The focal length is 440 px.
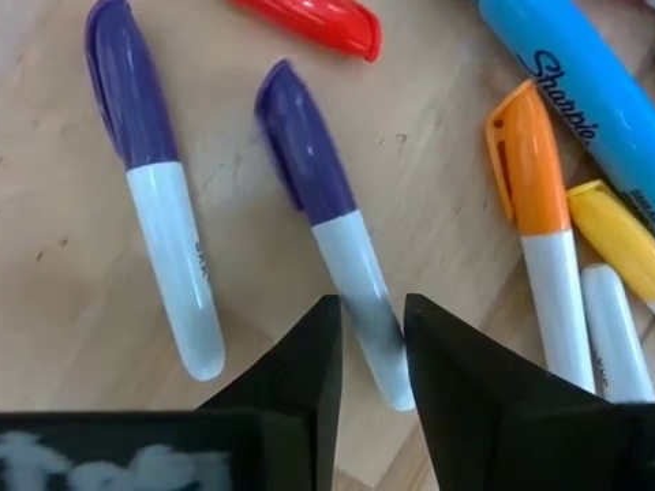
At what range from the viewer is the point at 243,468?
0.038 metres

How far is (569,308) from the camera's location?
0.110m

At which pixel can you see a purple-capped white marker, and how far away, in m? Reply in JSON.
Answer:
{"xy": [319, 191], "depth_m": 0.102}

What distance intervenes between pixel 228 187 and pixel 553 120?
8.6 centimetres

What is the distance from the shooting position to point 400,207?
11.3 cm

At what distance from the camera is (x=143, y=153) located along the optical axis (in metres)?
0.099

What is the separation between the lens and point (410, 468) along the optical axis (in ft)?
0.378

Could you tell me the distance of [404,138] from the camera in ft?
0.368

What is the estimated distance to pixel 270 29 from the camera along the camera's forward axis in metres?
0.108

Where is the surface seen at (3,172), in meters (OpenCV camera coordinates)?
(-0.074, -0.017, 0.102)

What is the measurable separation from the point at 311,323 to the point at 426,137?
57 millimetres

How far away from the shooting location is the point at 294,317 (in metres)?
0.111

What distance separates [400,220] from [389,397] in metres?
0.044

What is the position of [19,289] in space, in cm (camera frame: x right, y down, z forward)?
(-7.1, 1.0, 10.3)
